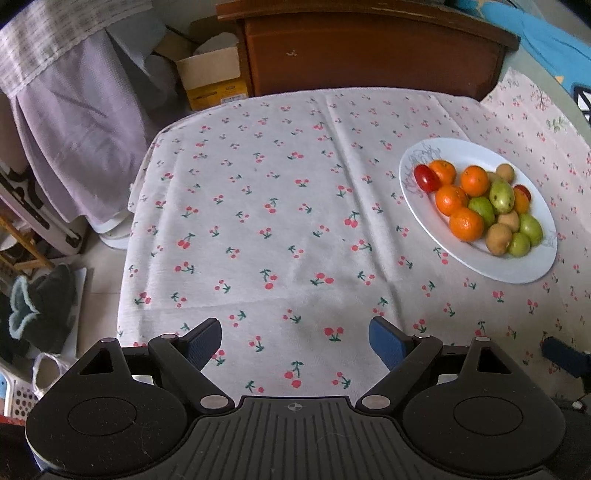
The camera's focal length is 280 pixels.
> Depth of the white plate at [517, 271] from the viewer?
18.7 cm
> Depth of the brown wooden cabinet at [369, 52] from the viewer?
31.5 cm
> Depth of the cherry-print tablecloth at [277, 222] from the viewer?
24.5 cm
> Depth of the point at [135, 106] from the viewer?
38.1 cm
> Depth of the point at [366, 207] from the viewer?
24.7 cm
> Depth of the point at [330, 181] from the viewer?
26.7 cm
